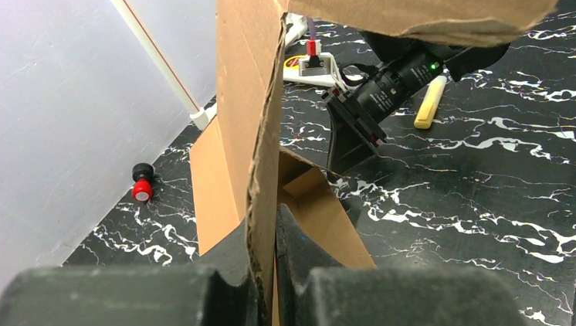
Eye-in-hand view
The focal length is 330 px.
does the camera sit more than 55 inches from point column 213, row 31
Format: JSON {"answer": false}
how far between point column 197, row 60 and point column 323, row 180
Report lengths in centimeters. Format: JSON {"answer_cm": 47.3}
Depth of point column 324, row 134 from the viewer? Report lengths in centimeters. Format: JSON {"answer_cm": 58.5}
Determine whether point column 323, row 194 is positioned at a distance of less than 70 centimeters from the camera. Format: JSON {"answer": true}
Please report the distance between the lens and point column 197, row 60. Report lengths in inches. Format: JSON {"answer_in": 30.7}
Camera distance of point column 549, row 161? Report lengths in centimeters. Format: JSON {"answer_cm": 41.1}
